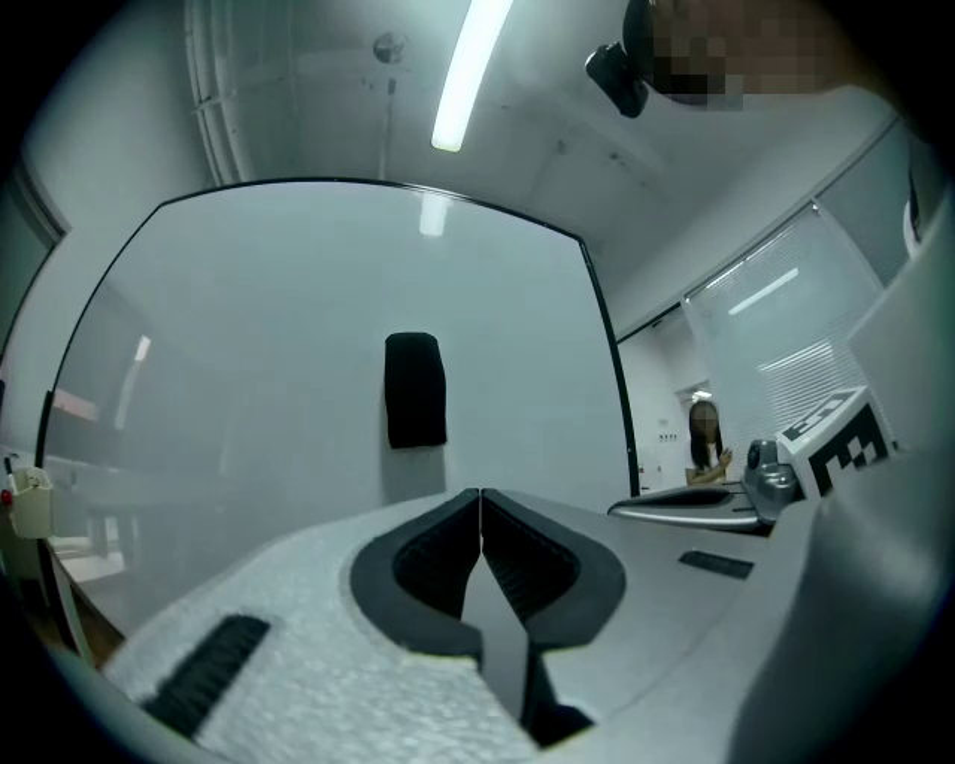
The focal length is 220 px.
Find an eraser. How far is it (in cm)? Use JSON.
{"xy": [415, 390], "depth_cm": 20.0}
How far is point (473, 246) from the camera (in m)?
0.335
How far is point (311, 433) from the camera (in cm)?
18.6
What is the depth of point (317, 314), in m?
0.225
